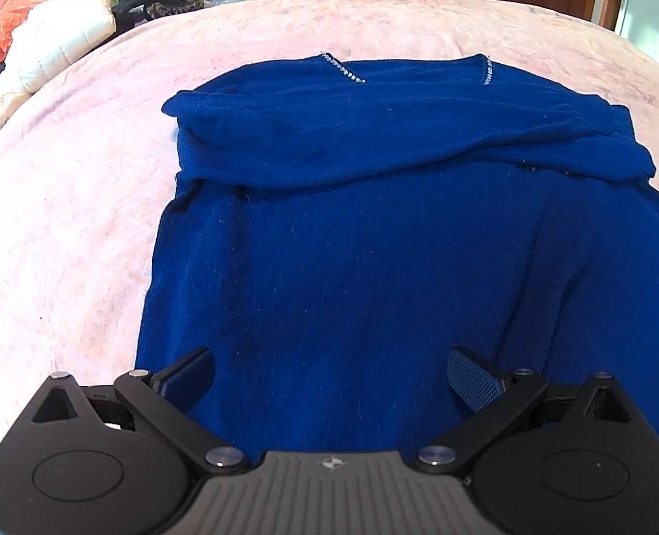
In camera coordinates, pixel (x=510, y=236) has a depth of 19.6 cm.
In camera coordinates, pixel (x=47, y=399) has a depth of 6.8 cm.
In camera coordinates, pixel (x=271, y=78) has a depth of 33.1 cm.
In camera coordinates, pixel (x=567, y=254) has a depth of 18.6 cm.
